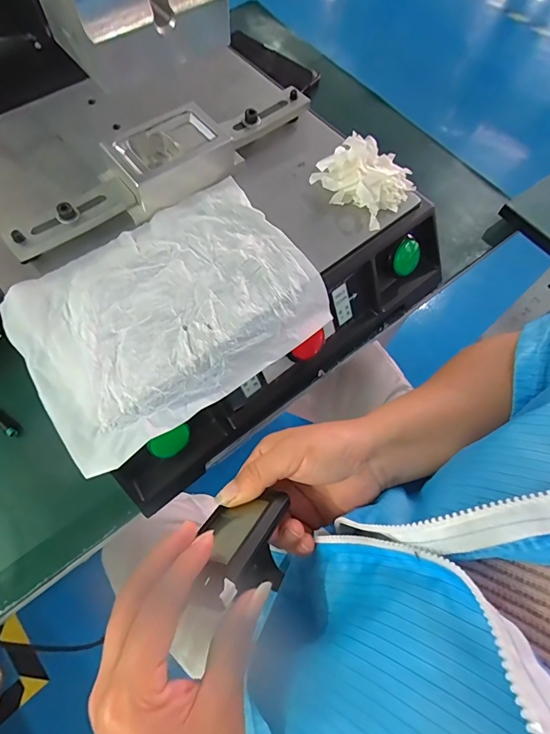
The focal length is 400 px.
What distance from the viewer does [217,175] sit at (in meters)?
0.38

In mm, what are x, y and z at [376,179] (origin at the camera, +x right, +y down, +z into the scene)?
(94, -174, 371)

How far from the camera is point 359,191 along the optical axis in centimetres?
35.9

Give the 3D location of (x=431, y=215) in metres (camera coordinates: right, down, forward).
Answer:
(0.156, -0.150, 0.398)

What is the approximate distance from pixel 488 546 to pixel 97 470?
24.5cm

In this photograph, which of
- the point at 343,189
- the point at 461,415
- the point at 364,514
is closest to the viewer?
the point at 364,514

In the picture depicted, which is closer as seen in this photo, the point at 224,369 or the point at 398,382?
the point at 224,369

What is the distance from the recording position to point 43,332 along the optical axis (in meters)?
0.32

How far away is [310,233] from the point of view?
0.36m

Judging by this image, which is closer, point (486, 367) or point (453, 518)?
point (453, 518)

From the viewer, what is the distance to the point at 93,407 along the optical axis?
0.29 m

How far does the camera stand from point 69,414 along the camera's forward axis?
0.29 m

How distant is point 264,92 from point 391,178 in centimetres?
18.9

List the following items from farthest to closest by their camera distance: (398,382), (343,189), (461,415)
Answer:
1. (398,382)
2. (343,189)
3. (461,415)

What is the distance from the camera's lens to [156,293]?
1.094 feet

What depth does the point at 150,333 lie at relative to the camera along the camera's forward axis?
1.045 feet

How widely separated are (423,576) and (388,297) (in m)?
0.29

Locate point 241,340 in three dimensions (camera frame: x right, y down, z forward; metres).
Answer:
(-0.027, -0.021, 0.323)

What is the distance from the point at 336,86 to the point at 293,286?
429mm

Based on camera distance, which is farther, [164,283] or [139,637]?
[164,283]

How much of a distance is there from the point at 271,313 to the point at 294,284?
3.5 centimetres

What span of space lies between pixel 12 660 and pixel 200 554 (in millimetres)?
949

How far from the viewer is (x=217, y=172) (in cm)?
37.5
